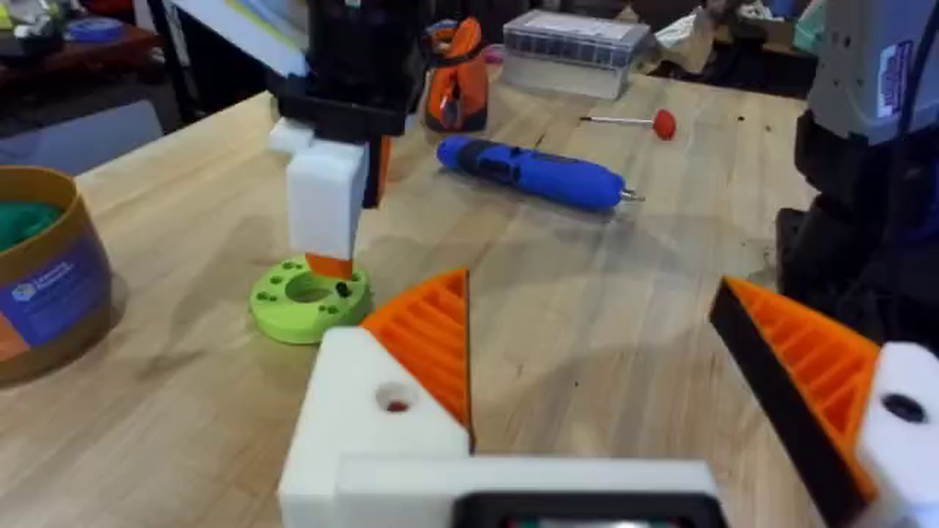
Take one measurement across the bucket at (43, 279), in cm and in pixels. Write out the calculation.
Physical span ≈ 13.9 cm
Opposite edges: (57, 172), (57, 367)
Apparent span = 367 - 172 = 195 px
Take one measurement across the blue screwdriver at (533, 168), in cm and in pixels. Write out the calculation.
Physical span ≈ 4.5 cm
Opposite edges: (527, 194), (538, 151)
Apparent span = sqrt((538 - 527)^2 + (194 - 151)^2) = 44 px
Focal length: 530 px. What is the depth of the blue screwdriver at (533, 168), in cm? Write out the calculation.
Distance = focal length * physical span / apparent span = 530 * 4.5 / 44 = 54.2 cm
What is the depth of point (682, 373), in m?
0.38
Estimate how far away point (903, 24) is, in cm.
30.2
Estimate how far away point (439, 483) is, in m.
0.10
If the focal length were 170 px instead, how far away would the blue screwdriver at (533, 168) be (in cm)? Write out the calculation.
Distance = focal length * physical span / apparent span = 170 * 4.5 / 44 = 17.4 cm
